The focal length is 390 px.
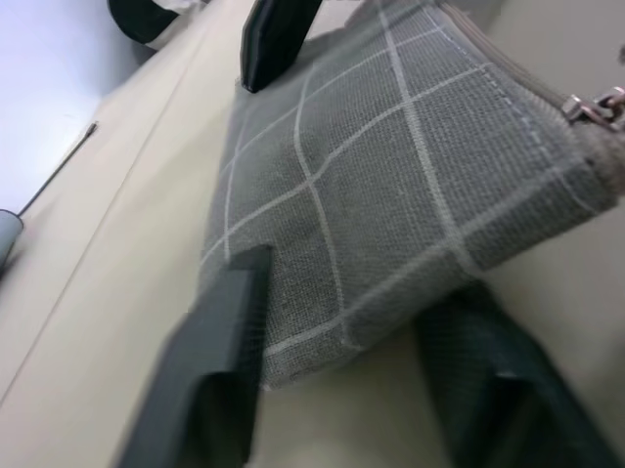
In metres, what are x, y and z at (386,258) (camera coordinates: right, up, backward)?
(0.014, -0.005, -0.075)

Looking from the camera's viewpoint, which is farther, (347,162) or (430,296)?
(347,162)

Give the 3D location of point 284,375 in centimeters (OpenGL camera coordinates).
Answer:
(-0.7, -3.3, -8.8)

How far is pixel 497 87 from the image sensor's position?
74 millimetres

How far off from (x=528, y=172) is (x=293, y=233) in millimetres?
62

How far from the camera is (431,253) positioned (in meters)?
0.07

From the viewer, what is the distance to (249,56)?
18.9 centimetres

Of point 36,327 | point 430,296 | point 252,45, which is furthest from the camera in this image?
point 36,327

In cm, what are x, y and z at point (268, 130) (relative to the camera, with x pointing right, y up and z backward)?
(-1.7, 3.9, -14.6)

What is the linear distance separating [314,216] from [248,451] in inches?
2.26

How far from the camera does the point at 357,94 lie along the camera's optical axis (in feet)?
0.36

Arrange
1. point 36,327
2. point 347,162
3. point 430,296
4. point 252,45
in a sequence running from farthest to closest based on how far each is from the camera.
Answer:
point 36,327, point 252,45, point 347,162, point 430,296

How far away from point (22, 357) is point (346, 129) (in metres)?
0.28

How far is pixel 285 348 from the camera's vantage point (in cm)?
8.8

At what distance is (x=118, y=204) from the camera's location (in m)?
0.33

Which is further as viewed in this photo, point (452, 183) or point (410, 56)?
point (410, 56)

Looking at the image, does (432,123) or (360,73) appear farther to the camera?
(360,73)

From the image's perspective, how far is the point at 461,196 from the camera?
2.65 inches

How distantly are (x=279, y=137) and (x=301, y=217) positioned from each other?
4.2 cm

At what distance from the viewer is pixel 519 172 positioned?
6.2cm

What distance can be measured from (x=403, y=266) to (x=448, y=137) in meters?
0.03

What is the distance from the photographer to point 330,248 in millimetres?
93

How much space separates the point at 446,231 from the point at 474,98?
0.03 meters
